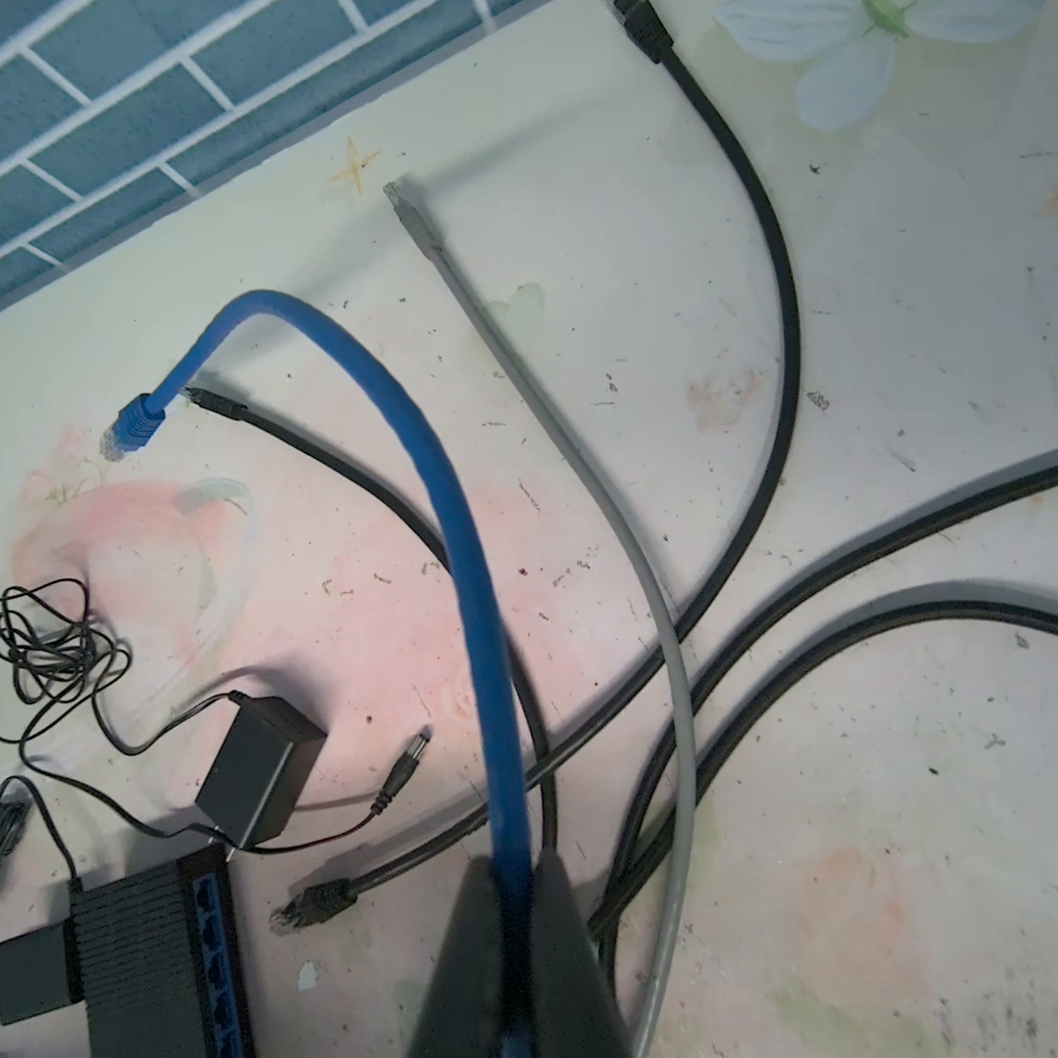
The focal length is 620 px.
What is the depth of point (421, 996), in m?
0.26
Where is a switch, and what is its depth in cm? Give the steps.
Pixel: (145, 939)
Edges: (80, 969), (239, 950)
Span in pixels = sqrt((239 - 80)**2 + (969 - 950)**2) = 160 px
Real span ~ 7.4 cm
Depth = focal length * real span / span in pixels = 620 * 7.4 / 160 = 28.7 cm
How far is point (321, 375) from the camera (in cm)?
32.8
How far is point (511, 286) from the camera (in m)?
0.30
